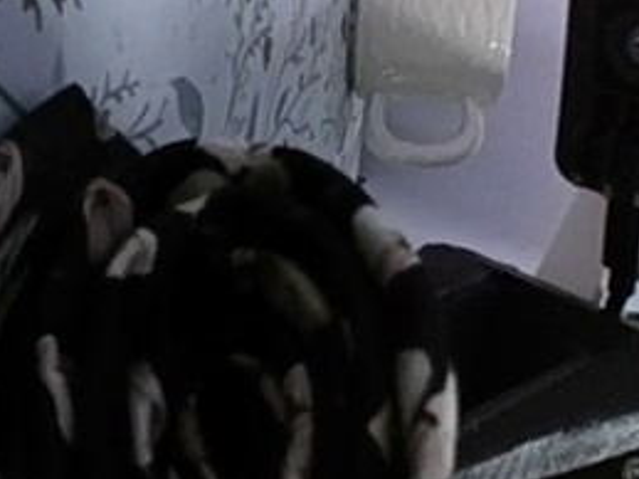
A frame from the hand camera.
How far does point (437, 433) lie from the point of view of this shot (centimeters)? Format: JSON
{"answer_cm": 7.9}
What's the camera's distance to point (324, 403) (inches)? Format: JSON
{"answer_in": 3.4}
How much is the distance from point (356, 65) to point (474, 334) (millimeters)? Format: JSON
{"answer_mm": 284}
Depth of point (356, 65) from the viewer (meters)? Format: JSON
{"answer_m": 0.441}
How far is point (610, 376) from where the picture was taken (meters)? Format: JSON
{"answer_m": 0.142}
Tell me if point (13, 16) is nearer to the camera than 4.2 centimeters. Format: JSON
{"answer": false}
